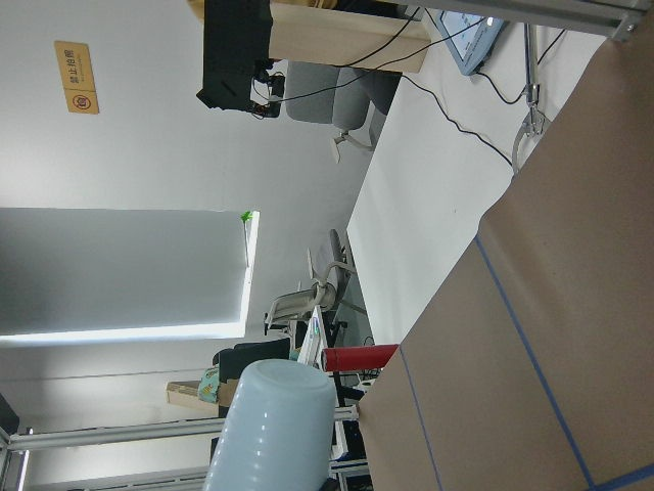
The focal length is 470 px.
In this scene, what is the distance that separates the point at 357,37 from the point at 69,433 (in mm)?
1241

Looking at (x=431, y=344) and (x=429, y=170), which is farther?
(x=429, y=170)

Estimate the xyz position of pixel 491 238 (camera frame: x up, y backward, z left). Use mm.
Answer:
(8, -753, -259)

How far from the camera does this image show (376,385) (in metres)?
1.241

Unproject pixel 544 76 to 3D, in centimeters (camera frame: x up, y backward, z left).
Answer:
(28.0, -78.7, -36.0)

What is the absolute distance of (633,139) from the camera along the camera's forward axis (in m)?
0.508

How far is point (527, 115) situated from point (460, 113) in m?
0.247

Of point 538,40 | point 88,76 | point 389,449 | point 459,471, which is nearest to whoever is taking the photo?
point 538,40

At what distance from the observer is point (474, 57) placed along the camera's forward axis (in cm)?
93.6

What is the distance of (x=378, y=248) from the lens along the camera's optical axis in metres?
1.510

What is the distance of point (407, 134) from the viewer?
1.301 m

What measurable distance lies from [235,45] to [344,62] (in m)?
0.269

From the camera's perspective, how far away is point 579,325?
22.96 inches

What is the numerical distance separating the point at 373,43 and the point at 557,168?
0.691 meters

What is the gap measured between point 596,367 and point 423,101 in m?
0.827

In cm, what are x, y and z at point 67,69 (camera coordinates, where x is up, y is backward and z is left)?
(89.4, -241.0, 133.1)

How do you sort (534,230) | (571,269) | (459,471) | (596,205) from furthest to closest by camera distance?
(459,471) → (534,230) → (571,269) → (596,205)

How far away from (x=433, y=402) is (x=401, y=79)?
36.79 inches

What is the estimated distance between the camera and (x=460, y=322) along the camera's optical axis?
2.783 feet

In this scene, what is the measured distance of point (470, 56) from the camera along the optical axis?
946 millimetres

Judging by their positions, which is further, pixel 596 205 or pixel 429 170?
pixel 429 170

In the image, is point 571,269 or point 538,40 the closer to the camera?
point 571,269

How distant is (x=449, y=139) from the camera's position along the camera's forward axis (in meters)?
1.089
